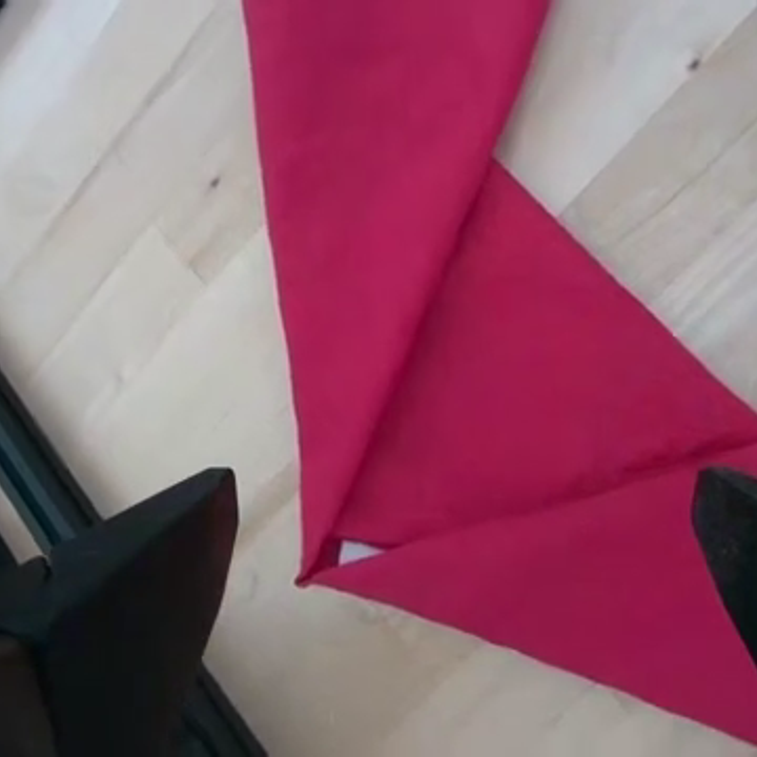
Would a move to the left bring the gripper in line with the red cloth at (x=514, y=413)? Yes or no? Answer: No
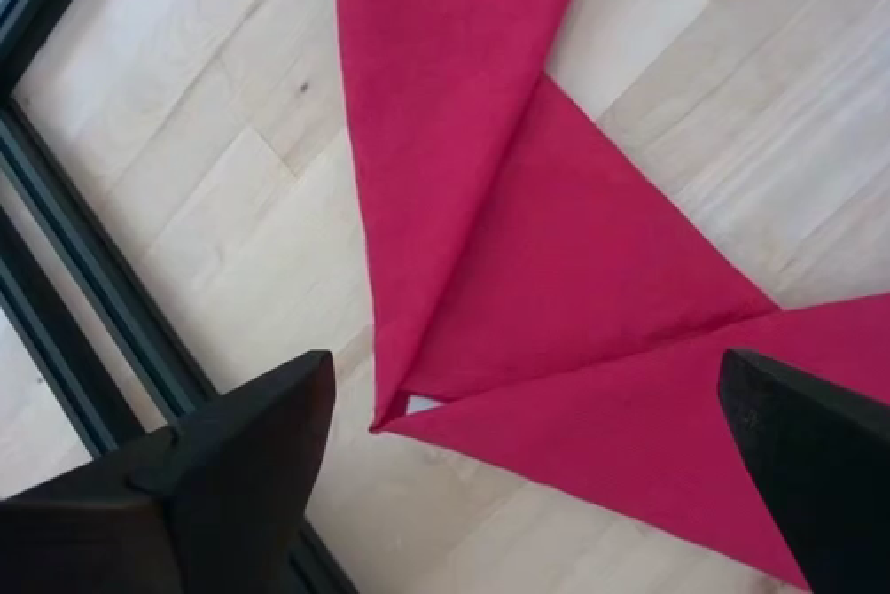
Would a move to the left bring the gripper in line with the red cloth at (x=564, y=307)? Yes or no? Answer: No
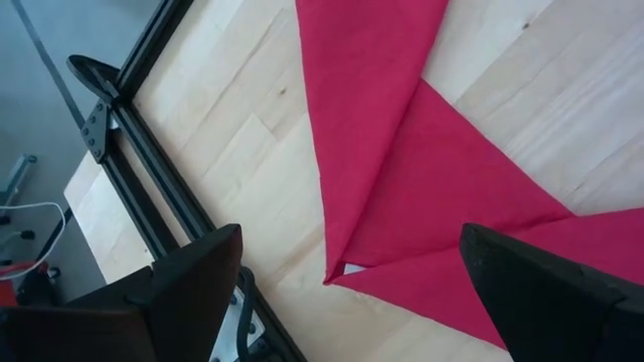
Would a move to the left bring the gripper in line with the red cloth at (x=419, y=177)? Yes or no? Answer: No
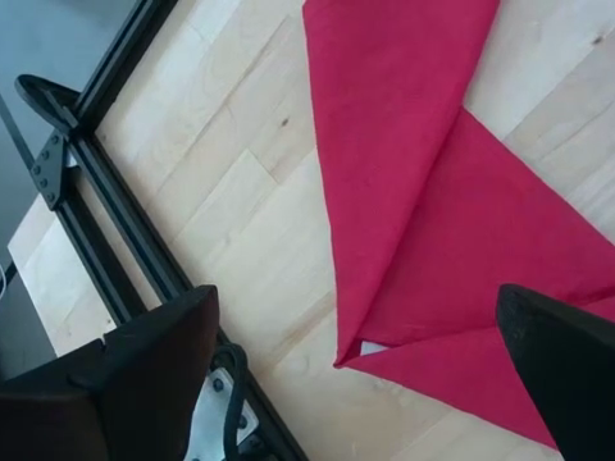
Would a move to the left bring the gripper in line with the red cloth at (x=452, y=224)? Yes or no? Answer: No
